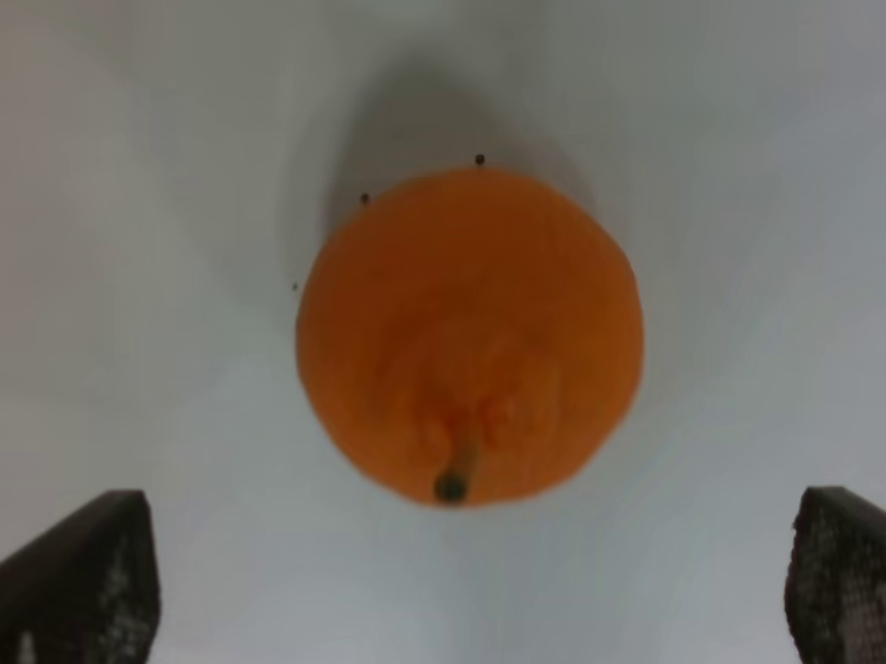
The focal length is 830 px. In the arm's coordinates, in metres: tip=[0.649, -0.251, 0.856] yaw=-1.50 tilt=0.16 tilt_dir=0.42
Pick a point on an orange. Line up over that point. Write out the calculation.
Orange: pixel (471, 335)
Where the gripper would land: (475, 436)
Offset right in the picture ≈ -0.001 m
Offset up in the picture ≈ 0.019 m
Picture right, in the arm's axes = (cos(yaw), sin(yaw)) = (cos(-1.50), sin(-1.50)) = (0.071, -0.997)
Picture up, in the arm's axes = (-sin(yaw), cos(yaw)) = (0.997, 0.071)
Move = offset right × picture right + offset up × picture up = -0.001 × (0.071, -0.997) + 0.019 × (0.997, 0.071) = (0.019, 0.002) m
Target = tip + move = (0.649, -0.251) + (0.019, 0.002) = (0.668, -0.249) m
Distance to move = √(0.019² + 0.002²) = 0.019 m
Already lined up (within 0.02 m)? 0.019 < 0.02, so yes
